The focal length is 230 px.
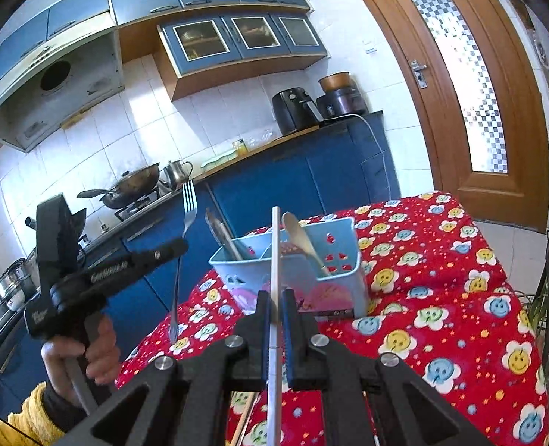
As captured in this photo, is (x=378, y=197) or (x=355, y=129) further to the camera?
(x=378, y=197)

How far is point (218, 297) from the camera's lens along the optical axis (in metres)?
0.426

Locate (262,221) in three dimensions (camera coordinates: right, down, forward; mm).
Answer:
(-50, -7, 956)

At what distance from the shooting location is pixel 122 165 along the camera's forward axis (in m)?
1.049

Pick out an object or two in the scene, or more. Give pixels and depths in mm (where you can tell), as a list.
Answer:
- thin white chopstick (275,248): 147 mm
- wooden spoon (303,237): 279 mm
- dark-headed utensil (219,228): 333 mm
- fork (188,211)
- red flowered cloth (441,316): 182 mm
- light blue utensil caddy (344,241): 273 mm

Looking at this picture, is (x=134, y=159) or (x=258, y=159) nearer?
(x=258, y=159)

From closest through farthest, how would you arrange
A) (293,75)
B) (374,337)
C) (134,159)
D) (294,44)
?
(374,337)
(134,159)
(294,44)
(293,75)

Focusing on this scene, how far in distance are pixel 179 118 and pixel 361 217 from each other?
3.951 ft

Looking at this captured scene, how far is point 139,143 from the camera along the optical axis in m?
1.087

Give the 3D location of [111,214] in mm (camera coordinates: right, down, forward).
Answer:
(-892, -65, 1029)

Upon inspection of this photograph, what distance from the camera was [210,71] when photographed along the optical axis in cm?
99.1

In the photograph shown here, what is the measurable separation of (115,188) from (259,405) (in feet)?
3.002

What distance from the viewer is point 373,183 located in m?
1.327

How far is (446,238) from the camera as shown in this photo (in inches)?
11.40

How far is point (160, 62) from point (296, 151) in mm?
984

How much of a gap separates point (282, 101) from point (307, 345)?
54.03 inches

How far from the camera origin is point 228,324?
12.84 inches

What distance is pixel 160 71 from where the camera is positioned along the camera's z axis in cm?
104.2
